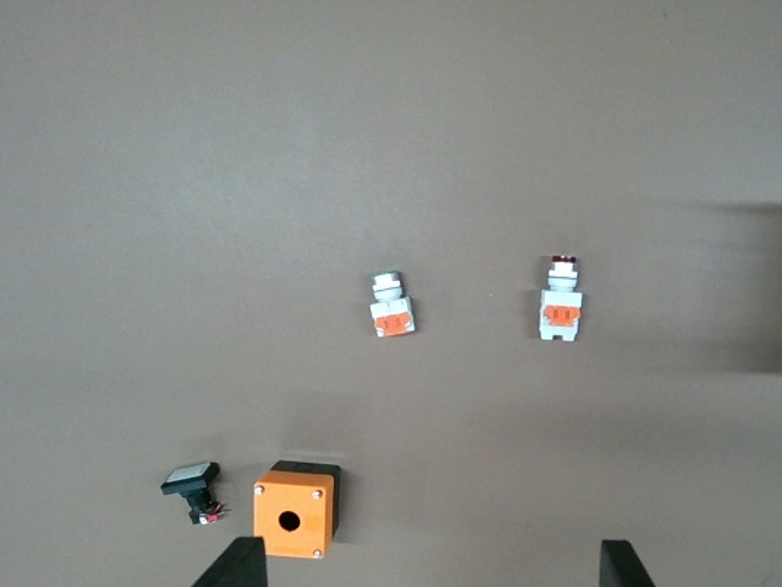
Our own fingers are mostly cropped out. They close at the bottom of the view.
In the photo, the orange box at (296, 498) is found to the left of the gripper.
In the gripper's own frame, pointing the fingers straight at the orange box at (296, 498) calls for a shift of 6.4 in to the left and 4.5 in down.
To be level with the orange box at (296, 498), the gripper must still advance 15.6 in.
